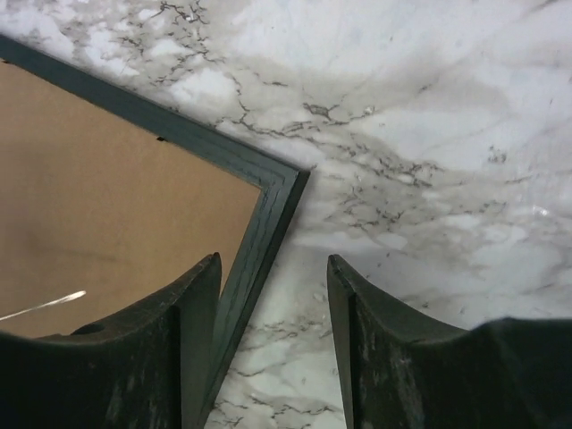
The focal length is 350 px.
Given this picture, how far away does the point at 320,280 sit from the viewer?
0.580 feet

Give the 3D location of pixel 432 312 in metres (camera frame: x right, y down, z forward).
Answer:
(0.065, 0.043, 0.157)

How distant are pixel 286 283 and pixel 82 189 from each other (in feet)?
0.48

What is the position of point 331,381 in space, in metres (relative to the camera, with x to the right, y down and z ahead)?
(0.022, 0.084, 0.179)

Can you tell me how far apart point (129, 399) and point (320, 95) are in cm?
14.8

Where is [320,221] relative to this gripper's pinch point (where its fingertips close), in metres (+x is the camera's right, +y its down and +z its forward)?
(0.022, -0.017, 0.025)

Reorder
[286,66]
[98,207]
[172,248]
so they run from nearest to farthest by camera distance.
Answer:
[286,66] < [172,248] < [98,207]

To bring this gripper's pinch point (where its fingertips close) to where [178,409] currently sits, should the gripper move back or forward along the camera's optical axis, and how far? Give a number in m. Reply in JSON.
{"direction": "back", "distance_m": 0.062}

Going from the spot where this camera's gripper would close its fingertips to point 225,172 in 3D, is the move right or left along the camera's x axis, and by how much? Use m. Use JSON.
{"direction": "left", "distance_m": 0.027}

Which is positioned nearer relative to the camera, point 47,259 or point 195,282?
point 195,282

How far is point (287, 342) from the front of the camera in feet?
0.61

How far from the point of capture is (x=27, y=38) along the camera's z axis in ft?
0.82

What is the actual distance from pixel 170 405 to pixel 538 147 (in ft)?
0.51

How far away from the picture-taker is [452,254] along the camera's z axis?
0.499ft

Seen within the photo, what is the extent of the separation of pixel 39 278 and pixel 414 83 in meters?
0.27

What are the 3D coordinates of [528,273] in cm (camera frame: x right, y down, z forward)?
(9.8, 2.3, 14.2)

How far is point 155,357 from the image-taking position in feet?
0.24

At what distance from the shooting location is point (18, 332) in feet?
0.87

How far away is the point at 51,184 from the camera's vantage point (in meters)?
0.24

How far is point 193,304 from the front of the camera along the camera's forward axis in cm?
10.1

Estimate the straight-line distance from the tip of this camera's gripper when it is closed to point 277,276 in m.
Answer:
0.04

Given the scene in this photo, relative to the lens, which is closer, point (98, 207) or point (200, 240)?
point (200, 240)

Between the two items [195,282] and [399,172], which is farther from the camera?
[399,172]

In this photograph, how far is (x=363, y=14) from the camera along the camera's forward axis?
0.522 feet

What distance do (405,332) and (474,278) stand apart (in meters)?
0.10

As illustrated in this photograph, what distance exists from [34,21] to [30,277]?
183 mm

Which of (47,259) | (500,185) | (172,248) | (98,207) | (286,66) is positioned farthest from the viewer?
(47,259)
